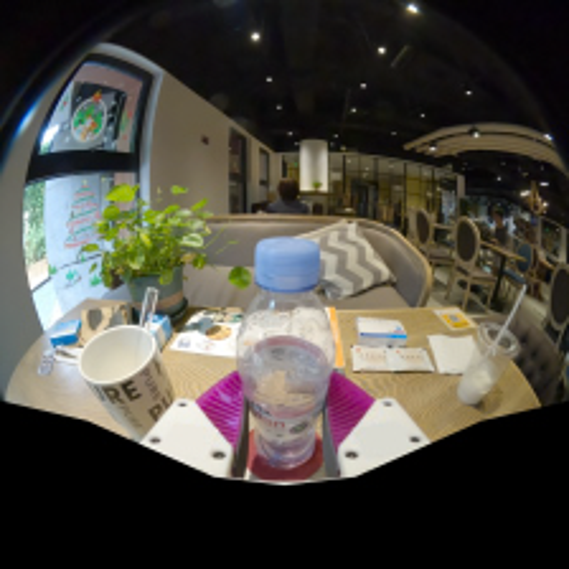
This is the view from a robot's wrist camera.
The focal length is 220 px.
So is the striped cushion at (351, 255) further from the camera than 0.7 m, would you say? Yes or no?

yes

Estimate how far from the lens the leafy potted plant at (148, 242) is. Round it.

0.32 m

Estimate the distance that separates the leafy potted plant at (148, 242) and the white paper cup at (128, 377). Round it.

0.27 m

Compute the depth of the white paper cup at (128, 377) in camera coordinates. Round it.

0.12 m

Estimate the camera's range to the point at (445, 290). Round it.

2.49 m

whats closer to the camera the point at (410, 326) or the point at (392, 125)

the point at (410, 326)

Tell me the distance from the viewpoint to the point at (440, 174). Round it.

4.62 m

